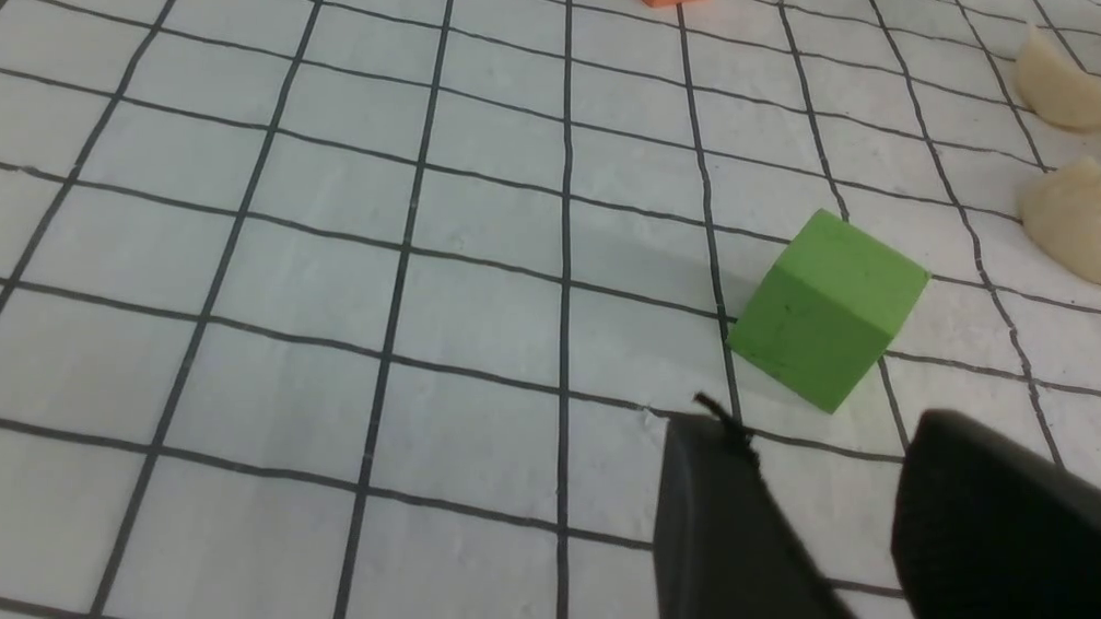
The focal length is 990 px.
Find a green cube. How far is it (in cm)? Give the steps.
Position in the image: (831, 303)
Opposite edges: (780, 381), (874, 240)
Size in pixels = sqrt((874 - 780)**2 + (381 - 240)**2) = 169 px
Actual size ~ 4.7 cm
Distance from the camera = focal length * actual size / size in pixels = 990 * 4.7 / 169 = 27.5 cm
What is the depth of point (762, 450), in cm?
26.4
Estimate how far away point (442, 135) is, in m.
0.325
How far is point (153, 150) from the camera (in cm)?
29.2
